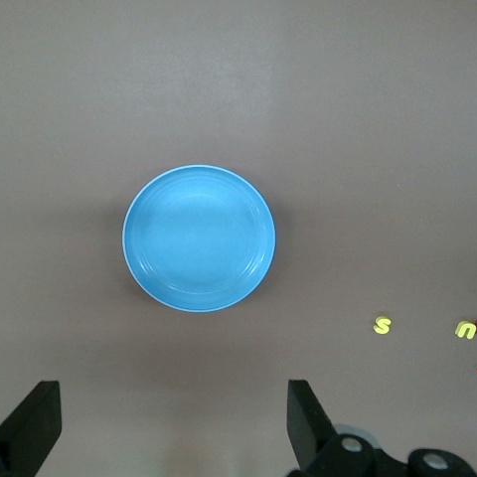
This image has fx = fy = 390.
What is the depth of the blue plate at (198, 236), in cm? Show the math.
Physical size ≈ 19.6 cm
Edges: (122, 238), (274, 238)
Size in pixels = 274 − 122 = 152 px
Depth = focal length × physical size / size in pixels = 390 × 19.6 / 152 = 50.3 cm
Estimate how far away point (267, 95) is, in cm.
47.6
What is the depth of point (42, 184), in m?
0.501
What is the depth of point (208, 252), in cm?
52.2
